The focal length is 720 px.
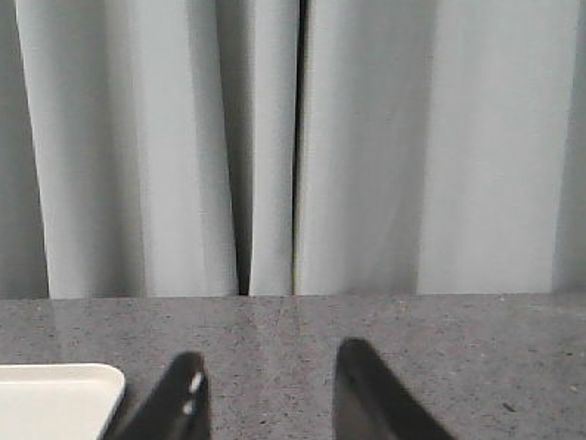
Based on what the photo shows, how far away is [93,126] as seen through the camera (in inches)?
26.64

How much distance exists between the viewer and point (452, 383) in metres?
0.527

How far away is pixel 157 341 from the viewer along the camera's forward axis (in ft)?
1.989

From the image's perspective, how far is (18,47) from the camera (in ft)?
2.186

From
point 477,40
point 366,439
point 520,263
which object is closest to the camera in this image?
point 366,439

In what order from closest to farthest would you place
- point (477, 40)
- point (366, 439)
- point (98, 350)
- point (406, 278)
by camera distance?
1. point (366, 439)
2. point (98, 350)
3. point (477, 40)
4. point (406, 278)

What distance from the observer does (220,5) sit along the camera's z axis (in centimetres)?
64.3

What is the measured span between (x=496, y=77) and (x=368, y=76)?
11.0 cm

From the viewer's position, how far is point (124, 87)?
668 millimetres

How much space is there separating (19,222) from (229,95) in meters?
0.252

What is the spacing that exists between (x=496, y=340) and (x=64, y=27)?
0.454 m

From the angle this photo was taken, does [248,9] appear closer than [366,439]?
No

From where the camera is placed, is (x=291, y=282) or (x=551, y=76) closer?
(x=551, y=76)

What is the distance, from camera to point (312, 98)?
0.633m

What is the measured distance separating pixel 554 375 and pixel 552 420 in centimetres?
5.9

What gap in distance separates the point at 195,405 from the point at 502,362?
1.623 feet

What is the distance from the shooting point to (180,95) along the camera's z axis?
2.091 ft

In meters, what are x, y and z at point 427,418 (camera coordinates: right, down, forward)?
(0.016, 0.024, 0.089)

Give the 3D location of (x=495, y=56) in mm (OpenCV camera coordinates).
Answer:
(173, -140, 630)

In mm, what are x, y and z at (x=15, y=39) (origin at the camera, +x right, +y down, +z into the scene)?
(-257, -168, 663)

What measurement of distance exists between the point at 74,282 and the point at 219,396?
0.255m

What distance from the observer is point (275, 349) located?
587 millimetres
